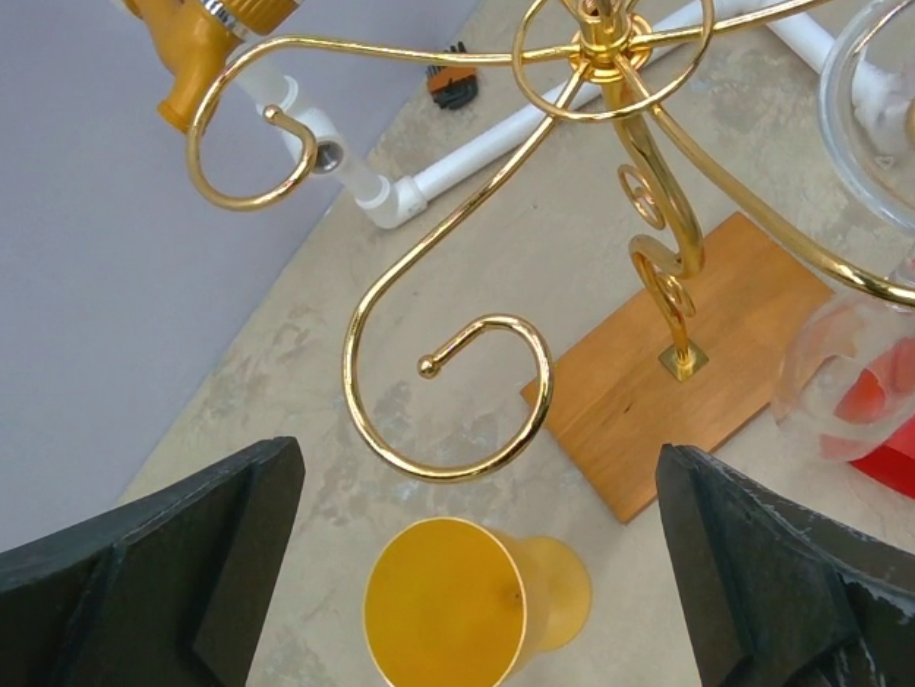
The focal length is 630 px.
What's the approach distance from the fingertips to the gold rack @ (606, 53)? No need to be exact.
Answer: 9 centimeters
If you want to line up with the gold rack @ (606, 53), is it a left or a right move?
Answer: right
